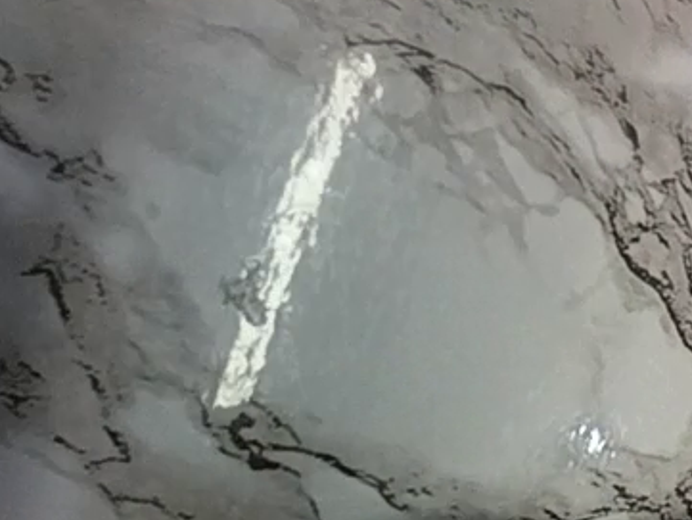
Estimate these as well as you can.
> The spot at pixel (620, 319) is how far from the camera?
10.6 cm
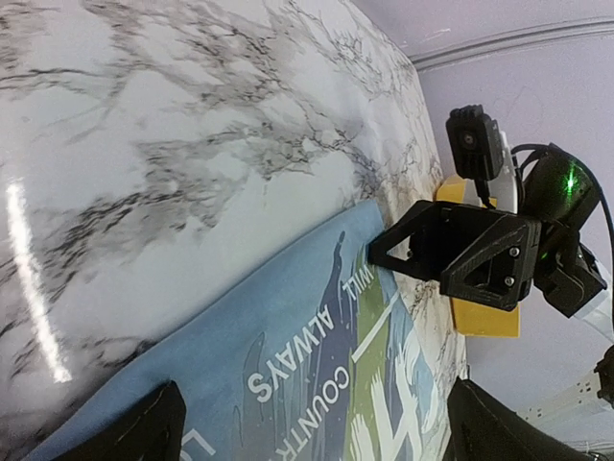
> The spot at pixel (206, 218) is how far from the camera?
12.9 cm
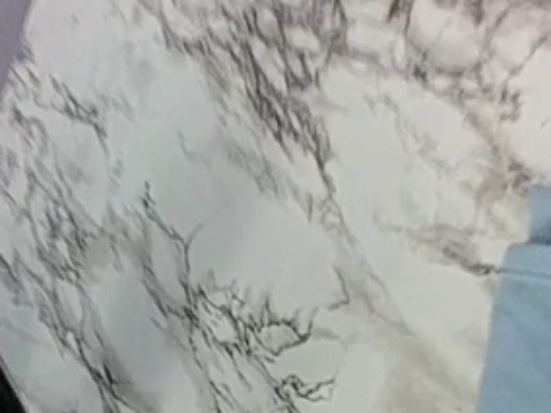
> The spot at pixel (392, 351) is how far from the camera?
26.2 cm
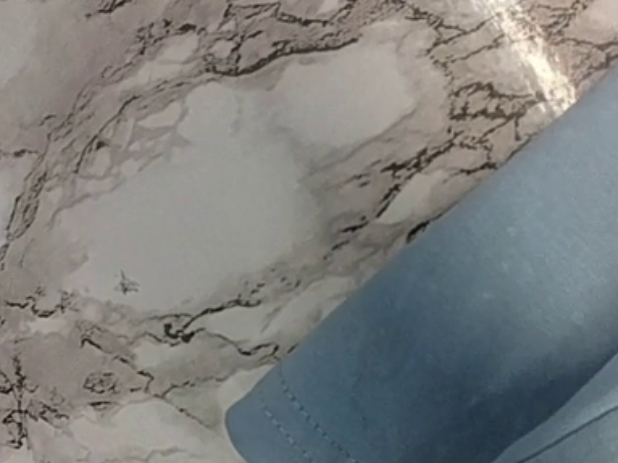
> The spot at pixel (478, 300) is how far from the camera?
11.5 cm
